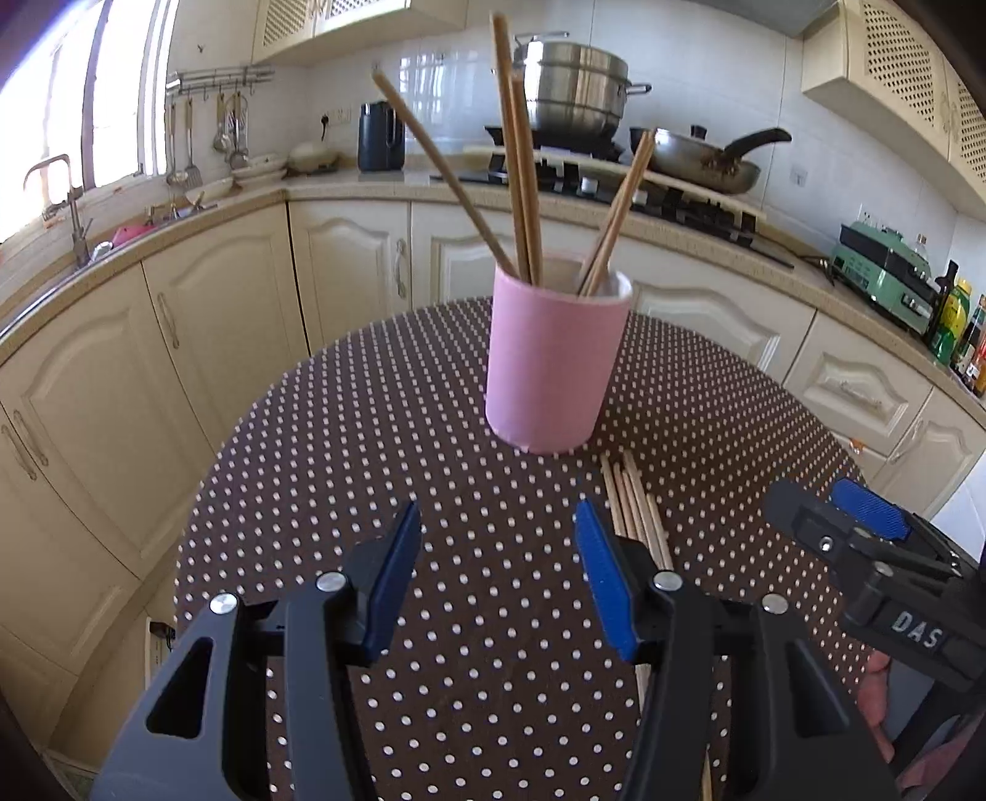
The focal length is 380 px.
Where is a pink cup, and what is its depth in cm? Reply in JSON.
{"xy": [553, 343], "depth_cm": 19.7}
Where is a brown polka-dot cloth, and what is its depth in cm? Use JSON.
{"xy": [498, 691], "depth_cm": 13.5}
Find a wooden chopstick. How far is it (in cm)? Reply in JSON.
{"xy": [402, 112], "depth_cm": 13.6}
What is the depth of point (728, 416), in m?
0.297
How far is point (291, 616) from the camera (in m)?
0.060
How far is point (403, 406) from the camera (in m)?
0.272
